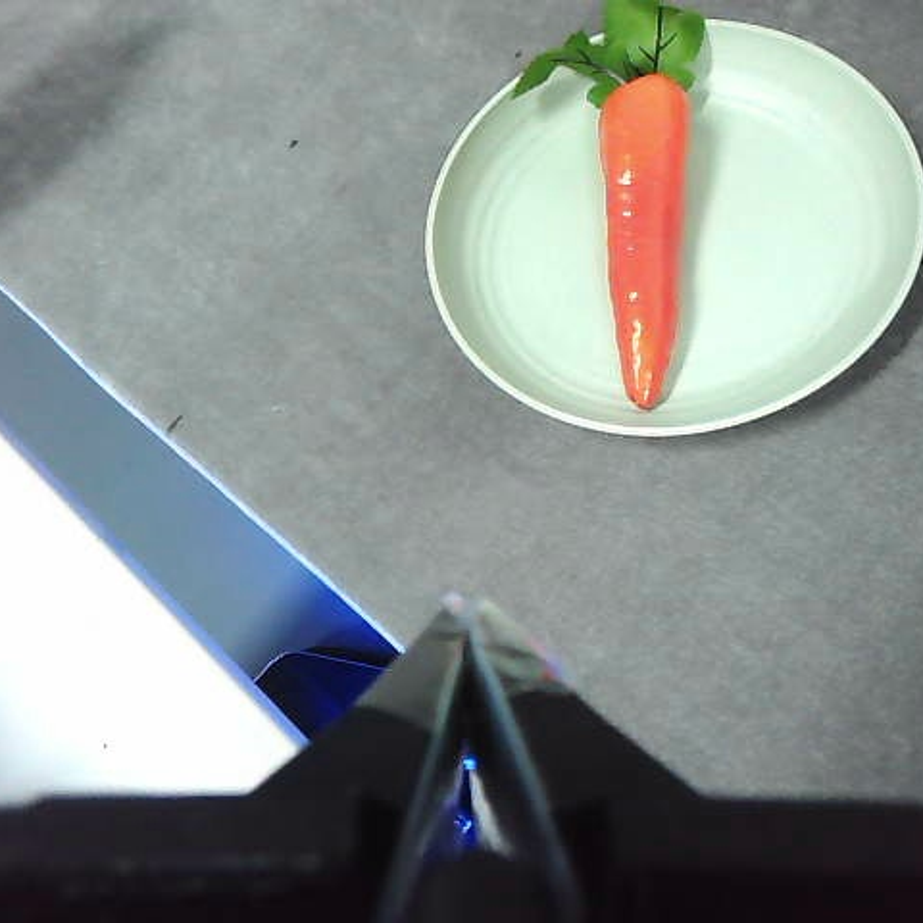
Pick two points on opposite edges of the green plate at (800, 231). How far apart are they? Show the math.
True span ~ 19.7 cm
Edges: (440, 314), (920, 160)
Apparent span = sqrt((920 - 440)**2 + (314 - 160)**2) = 504 px
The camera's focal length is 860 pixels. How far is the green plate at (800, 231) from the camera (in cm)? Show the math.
Depth = focal length * true span / apparent span = 860 * 19.7 / 504 = 33.6 cm
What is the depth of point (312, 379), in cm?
39.5
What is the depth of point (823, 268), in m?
0.356
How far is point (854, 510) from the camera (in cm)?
32.4
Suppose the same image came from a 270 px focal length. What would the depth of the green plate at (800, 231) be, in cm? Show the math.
Depth = focal length * true span / apparent span = 270 * 19.7 / 504 = 10.6 cm
